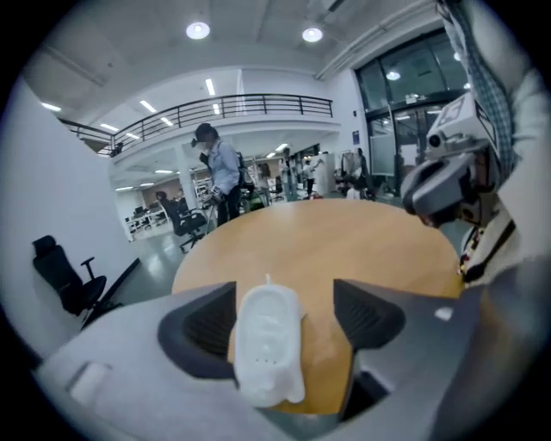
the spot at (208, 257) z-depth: 37.6 centimeters.
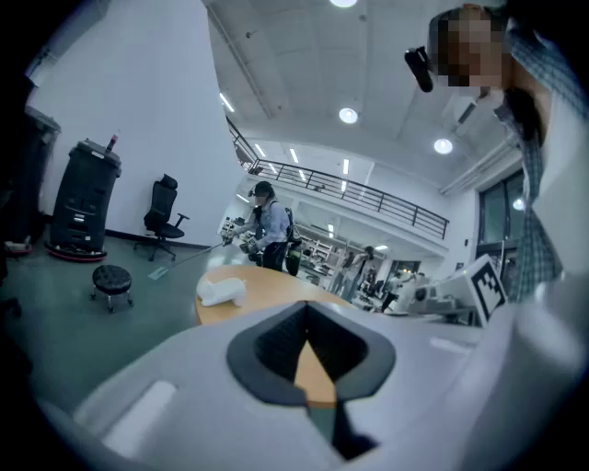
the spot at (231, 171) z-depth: 263.6 centimeters.
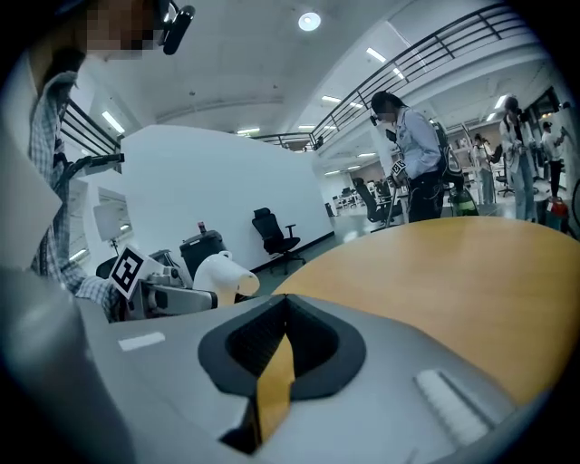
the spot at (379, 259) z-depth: 39.1 centimeters.
